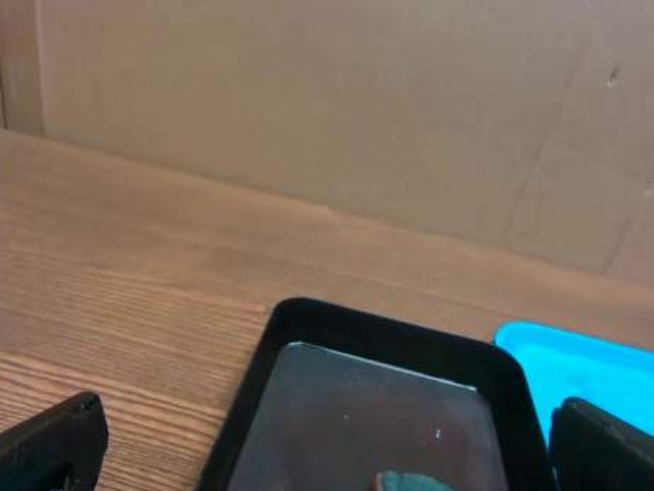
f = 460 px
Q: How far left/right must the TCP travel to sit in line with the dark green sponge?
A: 3.6 centimetres to the right
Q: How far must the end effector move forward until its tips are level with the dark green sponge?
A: 9.6 centimetres
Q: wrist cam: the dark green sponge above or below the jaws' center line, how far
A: 14.8 centimetres down
